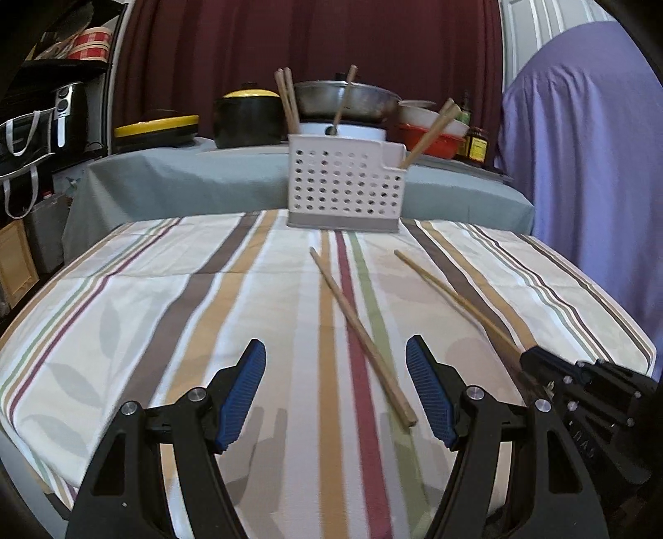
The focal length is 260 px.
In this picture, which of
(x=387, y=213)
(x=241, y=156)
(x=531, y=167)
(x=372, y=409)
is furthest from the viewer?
(x=531, y=167)

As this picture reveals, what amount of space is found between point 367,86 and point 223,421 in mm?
626

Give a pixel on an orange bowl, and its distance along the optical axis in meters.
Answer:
(446,146), 0.592 meters

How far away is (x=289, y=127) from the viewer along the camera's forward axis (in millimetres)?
319

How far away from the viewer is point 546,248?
456mm

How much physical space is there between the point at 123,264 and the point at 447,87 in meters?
1.273

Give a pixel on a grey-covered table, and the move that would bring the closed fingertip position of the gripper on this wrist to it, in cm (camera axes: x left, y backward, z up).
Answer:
(166, 182), offset (40.2, -34.8, 26.5)

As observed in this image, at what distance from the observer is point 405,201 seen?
1.767 ft

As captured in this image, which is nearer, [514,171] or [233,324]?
[233,324]

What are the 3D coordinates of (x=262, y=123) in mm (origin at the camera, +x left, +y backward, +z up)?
(192, -569, 417)

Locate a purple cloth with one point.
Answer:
(588, 144)

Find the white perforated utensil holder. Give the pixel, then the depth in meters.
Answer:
(345,182), 0.364 meters

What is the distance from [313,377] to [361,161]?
0.306 m

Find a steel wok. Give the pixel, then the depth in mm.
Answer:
(373, 102), 493 mm

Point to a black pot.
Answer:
(249, 120)

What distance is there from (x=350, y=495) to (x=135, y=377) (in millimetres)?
161

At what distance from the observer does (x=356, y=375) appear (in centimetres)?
16.3

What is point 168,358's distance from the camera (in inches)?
6.04

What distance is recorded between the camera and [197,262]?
280mm

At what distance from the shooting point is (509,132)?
0.701 m

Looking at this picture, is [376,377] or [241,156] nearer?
[376,377]

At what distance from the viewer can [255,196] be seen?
509 mm

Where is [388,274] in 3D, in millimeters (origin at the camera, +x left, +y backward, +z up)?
(-62, -284, 5)
